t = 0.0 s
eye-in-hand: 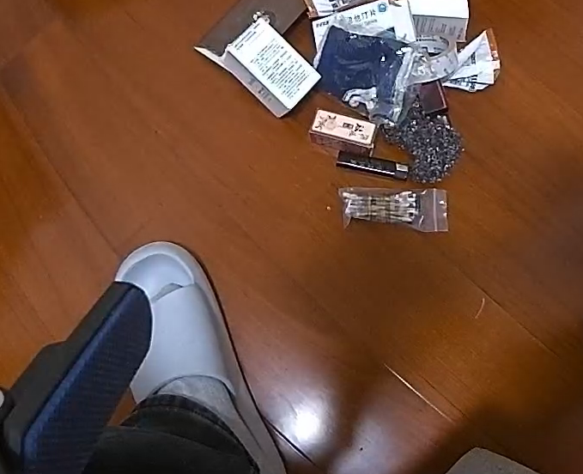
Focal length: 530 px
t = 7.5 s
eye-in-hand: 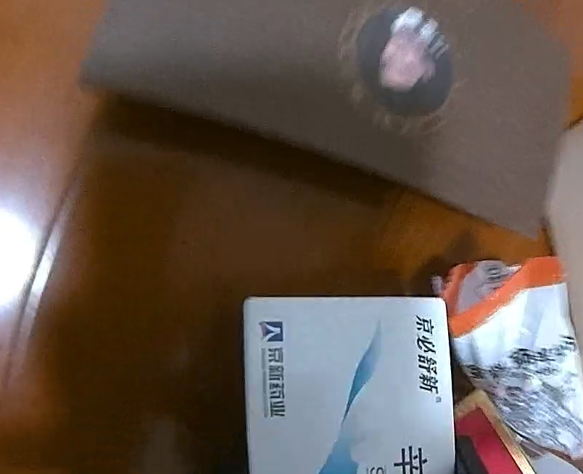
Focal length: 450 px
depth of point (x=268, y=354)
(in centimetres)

Roughly 8.7 cm from the viewpoint.

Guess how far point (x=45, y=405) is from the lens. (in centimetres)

That's 8.3 cm.

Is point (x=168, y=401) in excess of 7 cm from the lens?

Yes.

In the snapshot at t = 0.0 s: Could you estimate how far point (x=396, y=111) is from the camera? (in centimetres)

Close to 54.4 cm.

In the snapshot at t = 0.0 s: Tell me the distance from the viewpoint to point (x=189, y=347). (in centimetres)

That's 48.2 cm.

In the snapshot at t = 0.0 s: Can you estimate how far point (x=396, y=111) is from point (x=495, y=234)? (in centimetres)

Estimated: 17.1 cm.

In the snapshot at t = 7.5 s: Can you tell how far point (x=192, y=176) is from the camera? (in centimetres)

About 9.4 cm.

